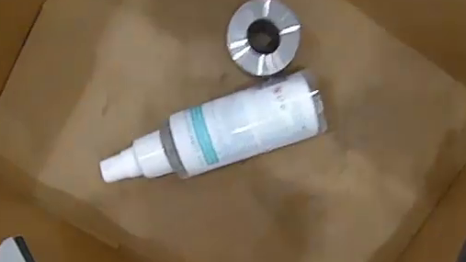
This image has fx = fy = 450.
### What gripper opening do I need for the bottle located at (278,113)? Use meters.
0.038 m or so.

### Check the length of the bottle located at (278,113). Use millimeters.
143 mm.

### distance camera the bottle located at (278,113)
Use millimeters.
It's roughly 261 mm from the lens.

